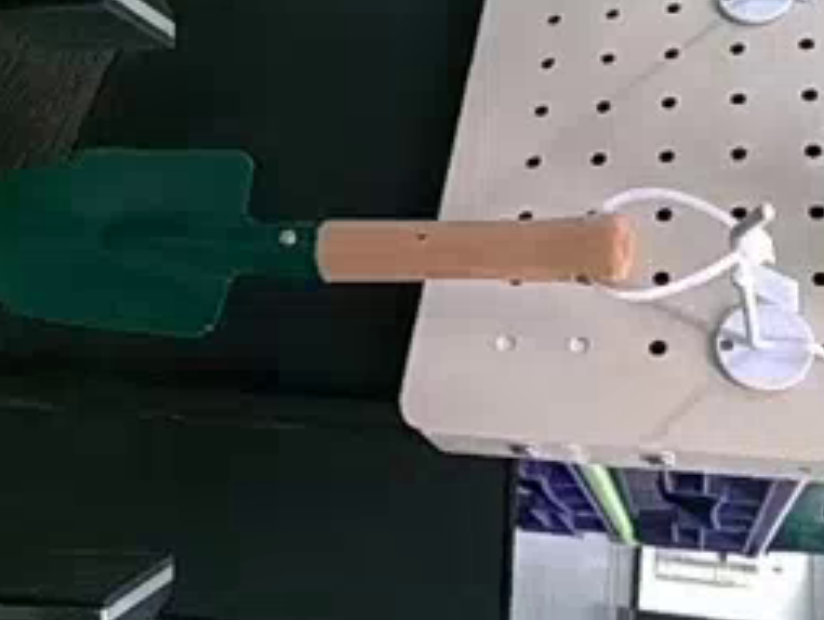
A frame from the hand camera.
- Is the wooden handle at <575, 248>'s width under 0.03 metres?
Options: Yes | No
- Yes
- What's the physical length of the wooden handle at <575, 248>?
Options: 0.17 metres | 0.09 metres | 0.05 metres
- 0.09 metres
